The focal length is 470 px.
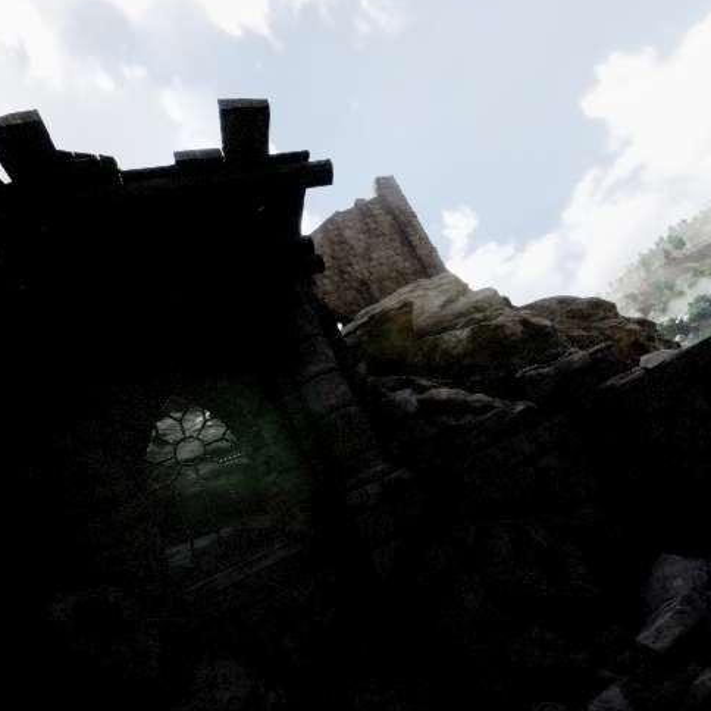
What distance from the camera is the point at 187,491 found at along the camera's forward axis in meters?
8.98

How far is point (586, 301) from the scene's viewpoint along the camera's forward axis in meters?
17.0

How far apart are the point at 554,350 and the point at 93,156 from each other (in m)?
12.4

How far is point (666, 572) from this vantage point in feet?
20.0

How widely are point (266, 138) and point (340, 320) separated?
20321 mm

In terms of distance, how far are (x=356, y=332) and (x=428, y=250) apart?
12.9m

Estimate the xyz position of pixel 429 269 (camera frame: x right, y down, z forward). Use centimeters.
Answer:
(422, -487, 2663)

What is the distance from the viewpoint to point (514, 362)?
13271mm

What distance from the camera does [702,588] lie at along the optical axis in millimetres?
5545

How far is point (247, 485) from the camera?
905 centimetres

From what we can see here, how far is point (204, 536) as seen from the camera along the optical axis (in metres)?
8.13

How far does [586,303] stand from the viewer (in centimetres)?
1696

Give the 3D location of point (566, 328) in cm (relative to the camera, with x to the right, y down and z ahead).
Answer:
(740, -96, 1643)

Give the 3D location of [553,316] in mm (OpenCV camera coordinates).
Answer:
(7235, -1425, 17138)

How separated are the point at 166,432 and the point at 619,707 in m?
9.85

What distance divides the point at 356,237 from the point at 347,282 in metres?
3.27

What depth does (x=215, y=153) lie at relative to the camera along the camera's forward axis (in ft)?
12.9

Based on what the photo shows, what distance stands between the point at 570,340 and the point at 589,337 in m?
0.68
